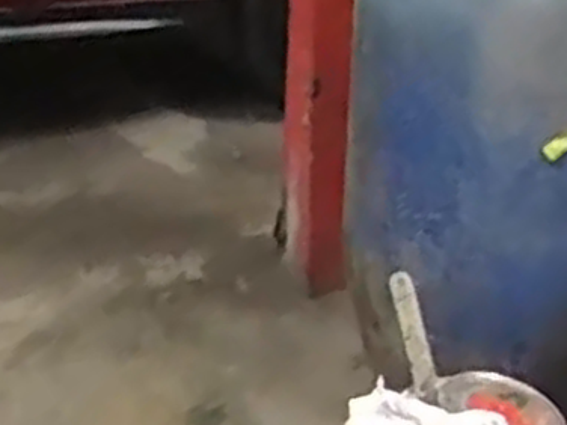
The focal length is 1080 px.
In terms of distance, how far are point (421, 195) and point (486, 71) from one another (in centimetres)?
21.6

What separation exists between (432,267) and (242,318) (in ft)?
1.97

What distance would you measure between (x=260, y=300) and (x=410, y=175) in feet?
2.20

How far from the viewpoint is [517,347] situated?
1619 mm

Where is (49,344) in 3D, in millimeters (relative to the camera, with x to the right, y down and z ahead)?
(-450, 253, 2068)

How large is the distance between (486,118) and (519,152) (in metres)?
0.07

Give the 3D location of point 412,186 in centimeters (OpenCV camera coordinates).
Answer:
(18.5, -3.8, 154.9)

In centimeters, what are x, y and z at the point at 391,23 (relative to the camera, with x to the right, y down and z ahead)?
(14.9, -26.2, 149.4)

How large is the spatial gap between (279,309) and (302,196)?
22.9cm

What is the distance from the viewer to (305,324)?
2061mm

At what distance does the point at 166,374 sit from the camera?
80.38 inches

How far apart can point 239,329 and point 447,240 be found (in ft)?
2.12

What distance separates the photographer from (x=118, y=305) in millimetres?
2084

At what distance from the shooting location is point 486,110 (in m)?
1.45

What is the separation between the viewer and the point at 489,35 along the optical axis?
1.39 meters

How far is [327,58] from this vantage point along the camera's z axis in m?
1.88

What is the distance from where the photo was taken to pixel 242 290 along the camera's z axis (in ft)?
7.10

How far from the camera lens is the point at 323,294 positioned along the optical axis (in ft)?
6.84
